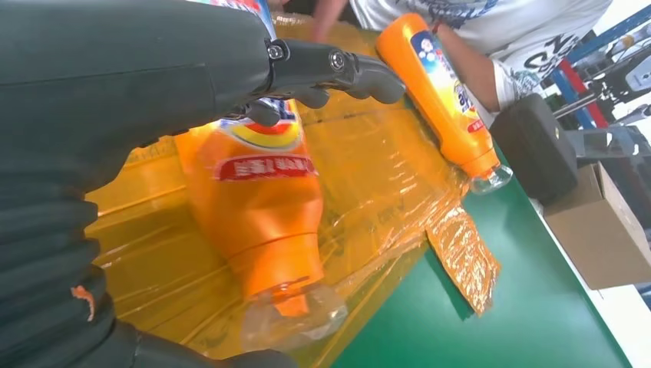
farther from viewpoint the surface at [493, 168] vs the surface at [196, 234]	the surface at [493, 168]
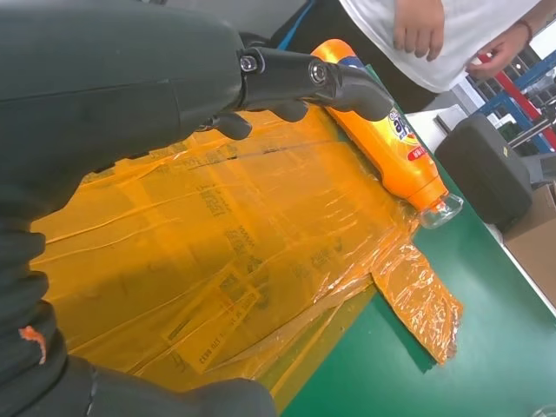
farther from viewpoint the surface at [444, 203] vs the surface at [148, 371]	the surface at [444, 203]
